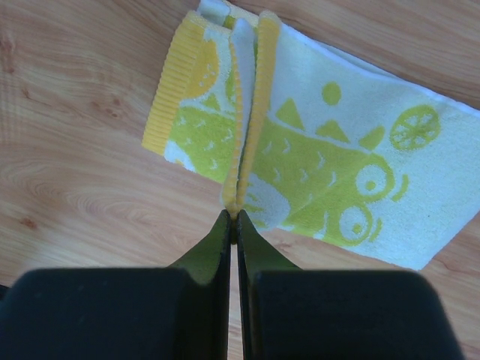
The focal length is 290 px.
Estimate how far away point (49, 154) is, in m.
0.262
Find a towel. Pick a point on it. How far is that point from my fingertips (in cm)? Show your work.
Where the fingertips would meet: at (234, 218), depth ~ 14.9 cm
Towel: at (361, 161), depth ~ 22.5 cm
Ahead = object depth - fingertip depth = 22.5 - 14.9 = 7.6 cm
Right of the fingertips ~ 9.8 cm
Down from the fingertips ~ -3.4 cm
Straight-line distance = sqrt(ahead**2 + right**2 + down**2) = sqrt(7.6**2 + 9.8**2 + (-3.4)**2) = 12.9 cm
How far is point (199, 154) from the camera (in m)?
0.228
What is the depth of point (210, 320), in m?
0.054
